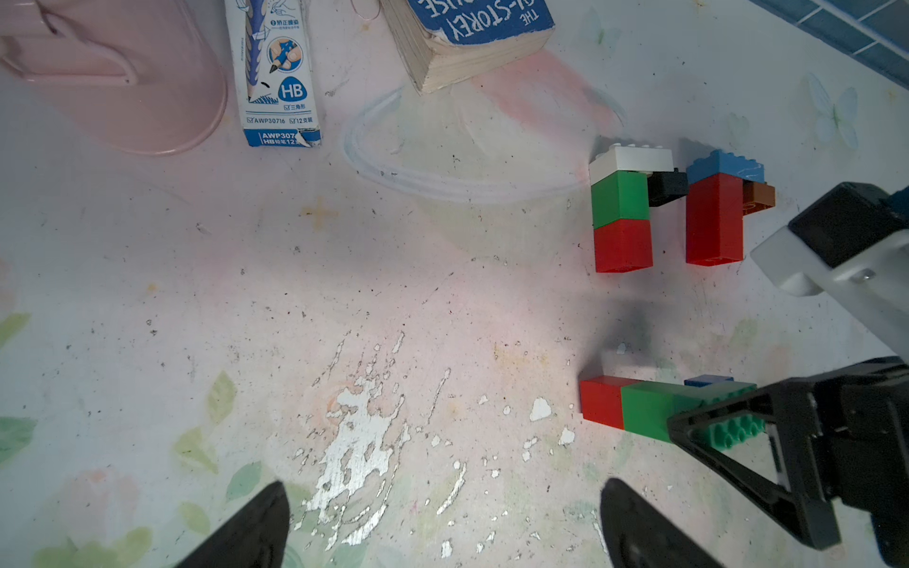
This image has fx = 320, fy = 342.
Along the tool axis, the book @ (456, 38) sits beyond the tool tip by 0.220 meters.
